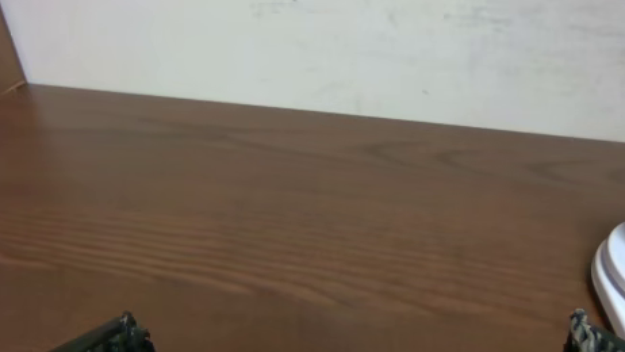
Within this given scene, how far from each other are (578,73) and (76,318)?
0.598 meters

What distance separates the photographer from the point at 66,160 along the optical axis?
501mm

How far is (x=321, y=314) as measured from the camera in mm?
310

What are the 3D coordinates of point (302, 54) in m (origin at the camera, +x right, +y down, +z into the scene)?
(-0.012, -0.162, 0.599)

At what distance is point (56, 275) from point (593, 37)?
24.30 inches

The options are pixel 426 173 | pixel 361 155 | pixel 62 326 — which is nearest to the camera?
pixel 62 326

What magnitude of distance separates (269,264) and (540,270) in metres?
0.224

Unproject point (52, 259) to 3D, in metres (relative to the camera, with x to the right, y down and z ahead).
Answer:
(-0.203, 0.066, 0.364)

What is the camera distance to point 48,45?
665 mm

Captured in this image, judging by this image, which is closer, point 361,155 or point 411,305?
point 411,305

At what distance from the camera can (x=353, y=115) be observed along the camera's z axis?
2.028 feet

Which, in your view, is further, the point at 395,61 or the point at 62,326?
the point at 395,61

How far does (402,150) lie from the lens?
0.529 metres

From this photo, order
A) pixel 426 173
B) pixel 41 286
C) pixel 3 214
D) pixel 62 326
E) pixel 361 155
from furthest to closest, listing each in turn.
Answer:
pixel 361 155 > pixel 426 173 > pixel 3 214 > pixel 41 286 > pixel 62 326

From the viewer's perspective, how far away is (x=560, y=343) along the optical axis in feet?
0.925

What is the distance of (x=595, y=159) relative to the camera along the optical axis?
51.9 cm

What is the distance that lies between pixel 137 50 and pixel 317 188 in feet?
1.186

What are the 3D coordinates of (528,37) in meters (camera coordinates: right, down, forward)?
(0.271, -0.175, 0.530)

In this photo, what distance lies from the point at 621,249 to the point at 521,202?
12.8 cm

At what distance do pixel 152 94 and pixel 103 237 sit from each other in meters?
0.335

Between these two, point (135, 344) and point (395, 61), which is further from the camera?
point (395, 61)

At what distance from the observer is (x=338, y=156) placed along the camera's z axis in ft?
1.695

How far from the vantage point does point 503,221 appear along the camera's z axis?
1.326 ft
